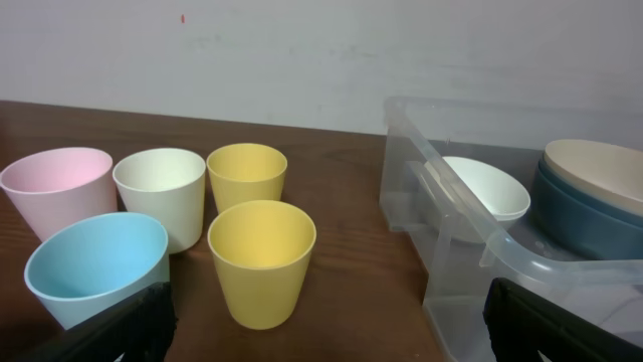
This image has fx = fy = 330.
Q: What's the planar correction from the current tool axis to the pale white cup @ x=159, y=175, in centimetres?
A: It's 16.4 cm to the left and 6.5 cm down.
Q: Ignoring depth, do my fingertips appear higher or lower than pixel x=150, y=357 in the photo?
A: In the photo, the fingertips appear higher than pixel x=150, y=357.
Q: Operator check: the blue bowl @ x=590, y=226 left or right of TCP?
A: Right, as far as I can tell.
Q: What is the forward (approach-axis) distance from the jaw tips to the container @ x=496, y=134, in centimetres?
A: 31.6 cm.
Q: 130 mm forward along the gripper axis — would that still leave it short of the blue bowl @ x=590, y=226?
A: Yes
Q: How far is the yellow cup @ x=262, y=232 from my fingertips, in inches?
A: It measures 7.3 in.
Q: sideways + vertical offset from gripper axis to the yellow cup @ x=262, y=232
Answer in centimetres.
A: The alignment correction needed for the yellow cup @ x=262, y=232 in the gripper's own frame is 5.1 cm to the left and 8.6 cm down.
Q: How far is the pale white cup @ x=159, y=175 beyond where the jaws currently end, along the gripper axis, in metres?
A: I'd say 0.223 m.
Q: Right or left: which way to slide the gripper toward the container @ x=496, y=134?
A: Right!
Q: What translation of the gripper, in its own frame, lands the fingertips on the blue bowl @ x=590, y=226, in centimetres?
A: The hand-frame displacement from the fingertips to the blue bowl @ x=590, y=226 is 28.0 cm to the right, 11.9 cm down and 21.3 cm forward.
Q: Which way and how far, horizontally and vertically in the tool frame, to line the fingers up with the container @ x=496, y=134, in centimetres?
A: The sideways and vertical offset from the gripper's axis to the container @ x=496, y=134 is 21.4 cm to the right and 5.2 cm down.
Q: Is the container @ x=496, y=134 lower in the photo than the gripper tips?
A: No.
